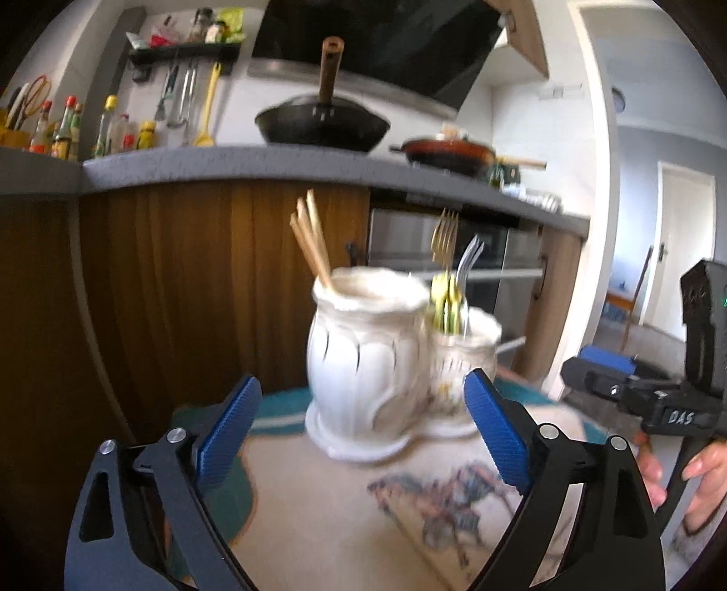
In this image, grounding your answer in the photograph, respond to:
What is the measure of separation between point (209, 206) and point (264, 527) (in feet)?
1.231

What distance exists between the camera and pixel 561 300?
3.121ft

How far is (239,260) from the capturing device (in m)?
0.374

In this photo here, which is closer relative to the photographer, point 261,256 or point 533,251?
point 261,256

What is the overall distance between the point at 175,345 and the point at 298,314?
0.210 meters

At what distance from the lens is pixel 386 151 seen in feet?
3.371

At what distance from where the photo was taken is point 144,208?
0.282 meters

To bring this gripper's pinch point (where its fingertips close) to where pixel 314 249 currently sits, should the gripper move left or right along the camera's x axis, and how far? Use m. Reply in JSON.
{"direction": "left", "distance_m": 0.031}

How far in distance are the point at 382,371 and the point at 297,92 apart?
1.031 m

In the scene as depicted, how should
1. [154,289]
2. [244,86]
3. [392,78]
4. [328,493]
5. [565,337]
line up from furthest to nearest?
[565,337] → [392,78] → [244,86] → [154,289] → [328,493]

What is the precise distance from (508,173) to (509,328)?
0.757m

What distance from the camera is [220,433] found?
7.3 cm

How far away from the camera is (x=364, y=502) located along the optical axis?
0.181 meters

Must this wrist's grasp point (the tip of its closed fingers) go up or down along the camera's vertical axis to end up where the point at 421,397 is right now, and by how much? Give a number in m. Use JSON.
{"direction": "down", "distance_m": 0.041}

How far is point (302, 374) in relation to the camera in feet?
1.592

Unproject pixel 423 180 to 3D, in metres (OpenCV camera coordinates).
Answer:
(0.102, -0.204, 0.440)

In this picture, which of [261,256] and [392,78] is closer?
[261,256]

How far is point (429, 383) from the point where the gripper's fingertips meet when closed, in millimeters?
99

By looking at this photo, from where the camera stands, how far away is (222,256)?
360mm

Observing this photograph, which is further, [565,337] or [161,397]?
[565,337]

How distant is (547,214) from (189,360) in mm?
938

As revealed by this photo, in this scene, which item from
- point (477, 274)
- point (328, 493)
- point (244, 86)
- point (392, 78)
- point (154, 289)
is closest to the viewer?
point (328, 493)

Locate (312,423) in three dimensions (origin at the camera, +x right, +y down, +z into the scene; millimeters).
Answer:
(-47, 114, 237)

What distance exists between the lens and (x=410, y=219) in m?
0.488

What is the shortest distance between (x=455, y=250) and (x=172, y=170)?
527mm

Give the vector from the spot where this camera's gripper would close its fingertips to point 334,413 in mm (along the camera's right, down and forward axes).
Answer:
(-22, 51, 69)

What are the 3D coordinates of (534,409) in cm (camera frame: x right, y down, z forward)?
(21.8, 14.0, 28.8)
